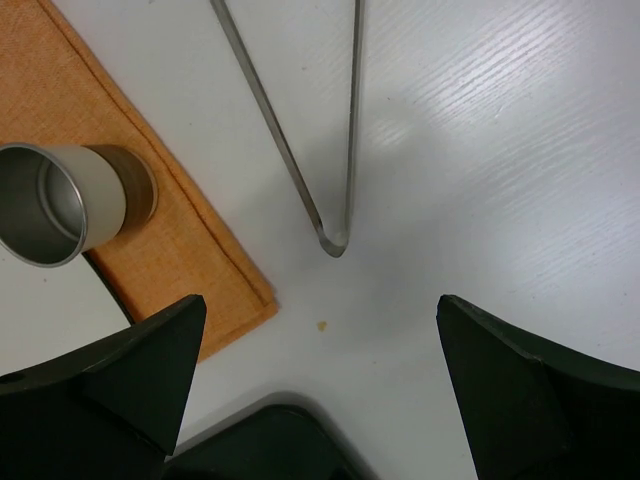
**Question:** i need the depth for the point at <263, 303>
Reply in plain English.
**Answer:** The camera is 30.6 cm from the point at <263, 303>.

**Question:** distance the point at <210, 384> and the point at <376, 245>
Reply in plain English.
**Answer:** Somewhere around 20.4 cm.

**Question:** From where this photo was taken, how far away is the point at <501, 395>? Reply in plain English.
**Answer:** Roughly 9.7 cm.

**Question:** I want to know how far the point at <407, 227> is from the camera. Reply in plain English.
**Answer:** It's about 28.1 cm away.

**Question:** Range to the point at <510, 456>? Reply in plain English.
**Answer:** The depth is 9.2 cm.

